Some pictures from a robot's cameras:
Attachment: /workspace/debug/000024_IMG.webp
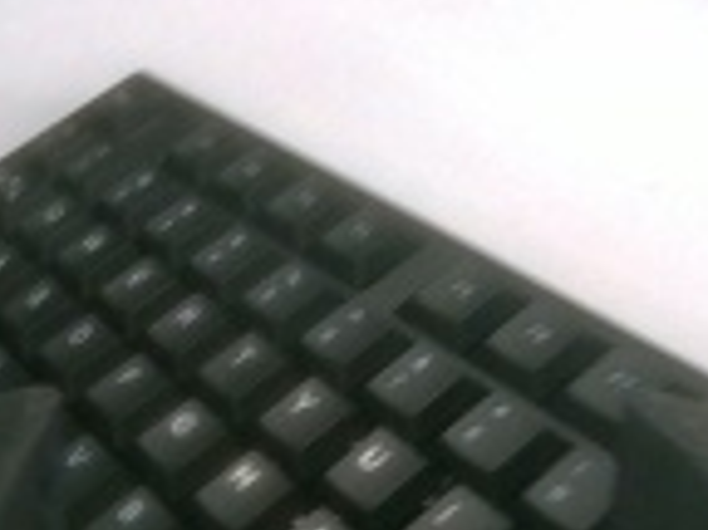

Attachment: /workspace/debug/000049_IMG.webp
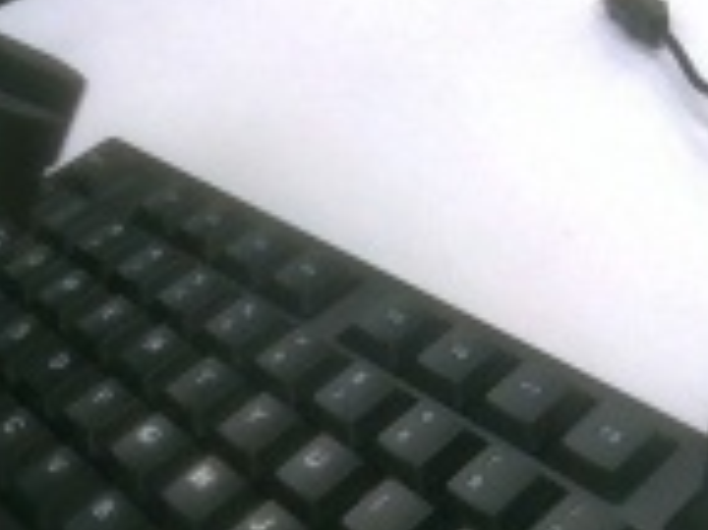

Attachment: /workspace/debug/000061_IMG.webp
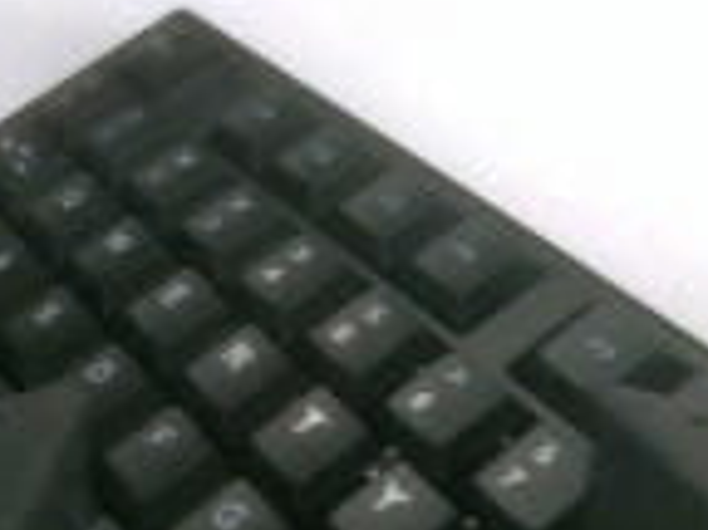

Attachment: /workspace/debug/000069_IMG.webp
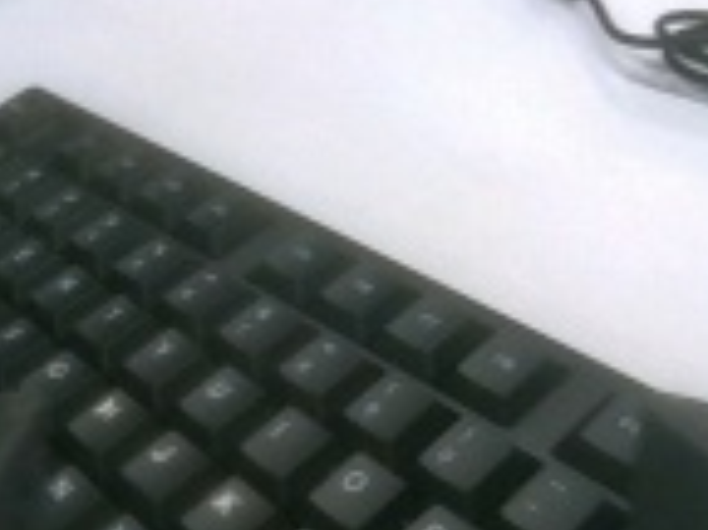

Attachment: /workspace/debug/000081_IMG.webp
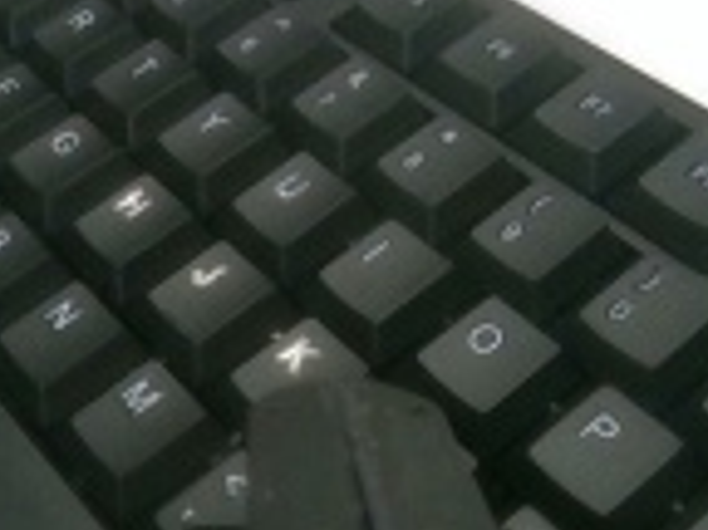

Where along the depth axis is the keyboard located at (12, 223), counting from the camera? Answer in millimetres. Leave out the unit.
156
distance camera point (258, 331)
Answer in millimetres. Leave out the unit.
142
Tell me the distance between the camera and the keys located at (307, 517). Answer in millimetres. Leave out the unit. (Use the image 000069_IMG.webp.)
190
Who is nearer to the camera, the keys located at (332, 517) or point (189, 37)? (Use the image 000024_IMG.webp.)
keys located at (332, 517)
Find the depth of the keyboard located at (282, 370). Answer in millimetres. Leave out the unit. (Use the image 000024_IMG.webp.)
205
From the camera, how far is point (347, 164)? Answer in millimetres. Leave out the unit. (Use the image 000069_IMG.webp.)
313
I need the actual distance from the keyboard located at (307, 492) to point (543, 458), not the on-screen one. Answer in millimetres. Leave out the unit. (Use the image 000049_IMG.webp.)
46
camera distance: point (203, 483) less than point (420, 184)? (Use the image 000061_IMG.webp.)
Yes
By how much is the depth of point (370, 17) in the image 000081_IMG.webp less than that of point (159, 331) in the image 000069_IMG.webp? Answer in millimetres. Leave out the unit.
56
